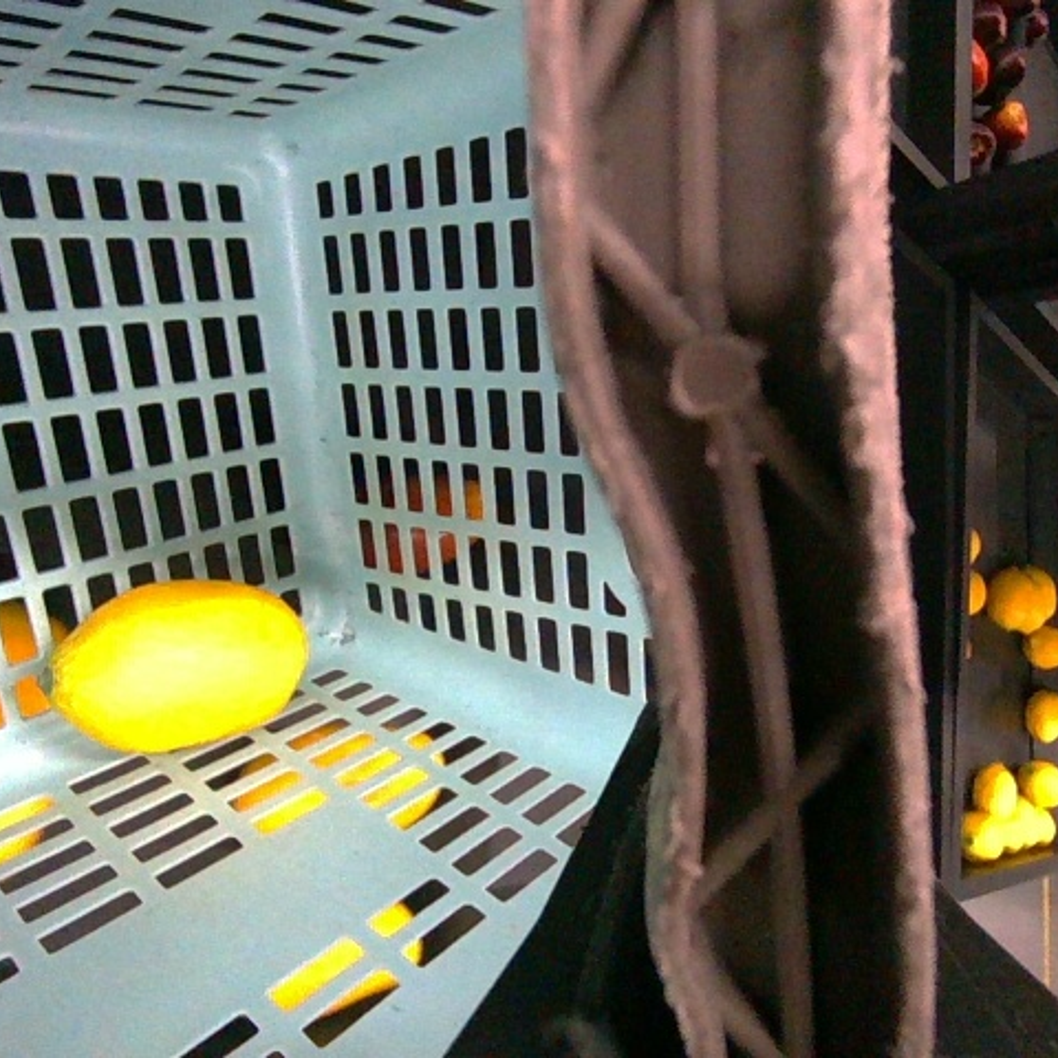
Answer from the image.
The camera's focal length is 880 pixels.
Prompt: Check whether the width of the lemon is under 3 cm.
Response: no

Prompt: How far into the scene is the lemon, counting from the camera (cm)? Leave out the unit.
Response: 27.6

